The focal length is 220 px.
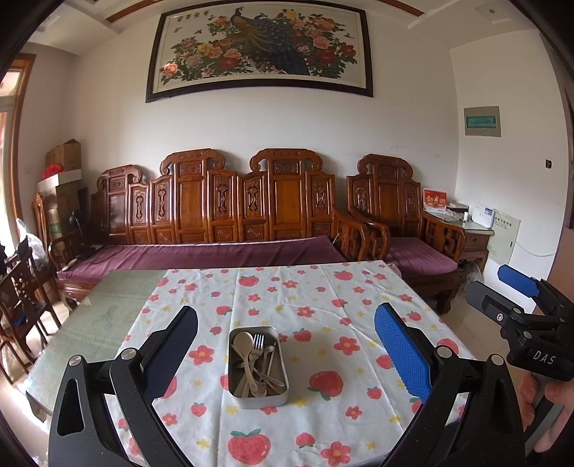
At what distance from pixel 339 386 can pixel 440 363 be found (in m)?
0.453

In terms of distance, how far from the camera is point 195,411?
33.4 centimetres

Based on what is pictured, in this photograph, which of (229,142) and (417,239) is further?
(417,239)

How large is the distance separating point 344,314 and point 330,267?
0.319 metres

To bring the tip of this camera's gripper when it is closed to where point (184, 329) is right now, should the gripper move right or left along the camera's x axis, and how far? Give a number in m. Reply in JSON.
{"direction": "left", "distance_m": 0.051}

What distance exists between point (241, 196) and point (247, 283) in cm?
85.7

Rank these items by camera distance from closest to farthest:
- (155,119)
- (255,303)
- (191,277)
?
(255,303) < (191,277) < (155,119)

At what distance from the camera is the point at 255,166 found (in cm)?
148.6

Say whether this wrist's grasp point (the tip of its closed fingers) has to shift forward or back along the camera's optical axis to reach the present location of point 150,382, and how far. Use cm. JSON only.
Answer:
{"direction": "back", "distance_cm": 7.1}

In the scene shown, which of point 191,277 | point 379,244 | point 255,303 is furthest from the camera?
point 379,244

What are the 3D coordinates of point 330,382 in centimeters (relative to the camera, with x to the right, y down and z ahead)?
(9.9, 31.4, 42.6)

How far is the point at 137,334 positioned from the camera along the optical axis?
1.702 feet

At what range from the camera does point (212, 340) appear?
1.793 feet

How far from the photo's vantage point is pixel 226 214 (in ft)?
4.978

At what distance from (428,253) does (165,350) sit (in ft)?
5.243

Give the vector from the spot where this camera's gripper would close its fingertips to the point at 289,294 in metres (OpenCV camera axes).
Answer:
(0.011, 0.142, 0.632)

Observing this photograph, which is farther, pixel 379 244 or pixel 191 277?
pixel 379 244

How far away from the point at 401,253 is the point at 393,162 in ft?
2.569

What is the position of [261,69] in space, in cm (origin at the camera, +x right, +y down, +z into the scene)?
(-18.4, -128.3, 124.4)

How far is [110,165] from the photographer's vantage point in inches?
53.43

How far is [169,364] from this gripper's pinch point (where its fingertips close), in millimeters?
76

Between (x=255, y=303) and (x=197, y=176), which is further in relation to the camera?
(x=197, y=176)

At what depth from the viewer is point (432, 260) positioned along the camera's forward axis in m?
1.178

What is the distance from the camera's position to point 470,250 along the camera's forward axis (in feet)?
4.248

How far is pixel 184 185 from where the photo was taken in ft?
4.783

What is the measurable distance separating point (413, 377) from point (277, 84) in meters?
1.737

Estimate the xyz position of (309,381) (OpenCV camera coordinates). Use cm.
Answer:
(5.3, 31.2, 43.3)
